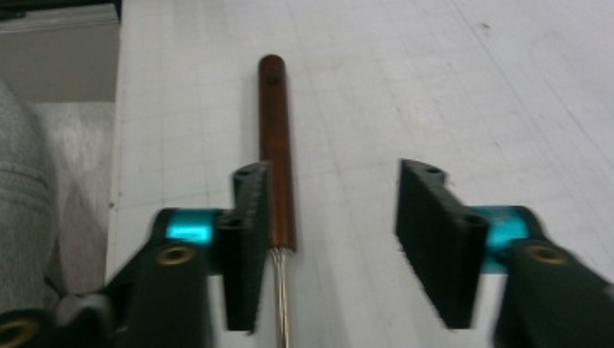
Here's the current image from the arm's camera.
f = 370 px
* **line length the handle at (x=275, y=144) to point (x=117, y=239):** 9.2 centimeters
* **the handle at (x=275, y=144) z-depth:** 19.9 centimeters
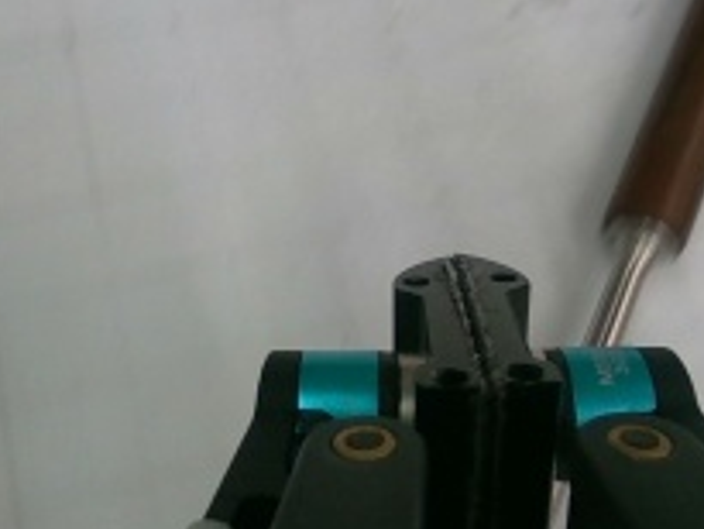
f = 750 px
* **line length point (x=691, y=25) to the thin metal shaft at (x=609, y=307):** 7.1 centimeters
* **point (x=77, y=444) z-depth:** 14.1 centimeters
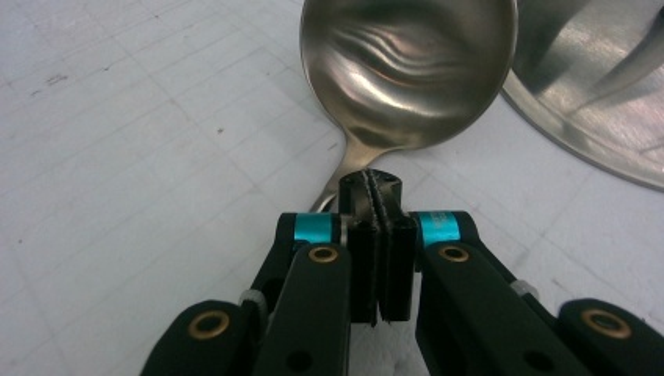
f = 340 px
* **line length point (x=417, y=39) to the bowl at (x=606, y=72):** 9.6 centimeters
* **the bowl at (x=606, y=72) z-depth:** 13.7 centimeters
